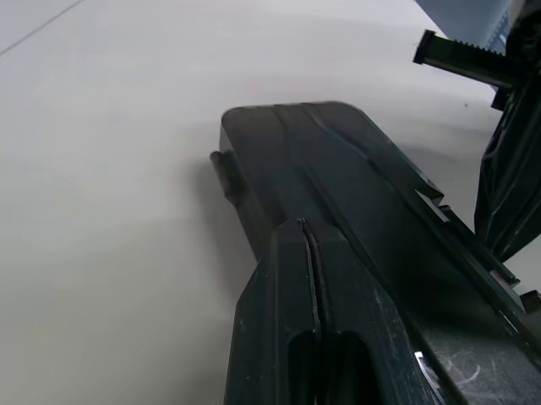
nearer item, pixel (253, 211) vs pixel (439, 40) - Pixel (253, 211)
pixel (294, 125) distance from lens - 16cm
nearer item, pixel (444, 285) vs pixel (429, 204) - Pixel (444, 285)
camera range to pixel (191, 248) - 14cm
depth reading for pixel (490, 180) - 13cm
